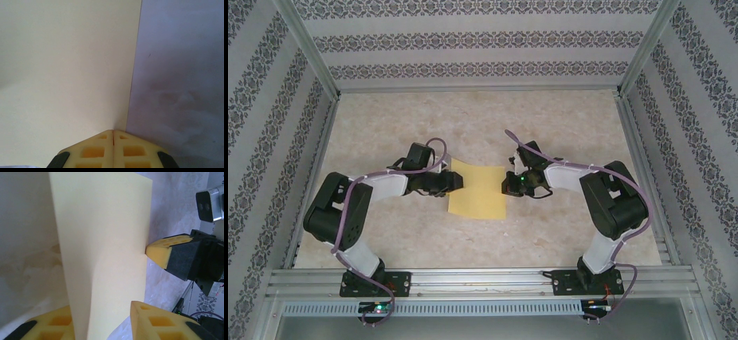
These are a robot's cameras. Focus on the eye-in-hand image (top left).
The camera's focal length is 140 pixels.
### my fingertips and the paper near 66,70: how far apart? Roughly is fine. Tell me briefly.
Approximately 2 inches.

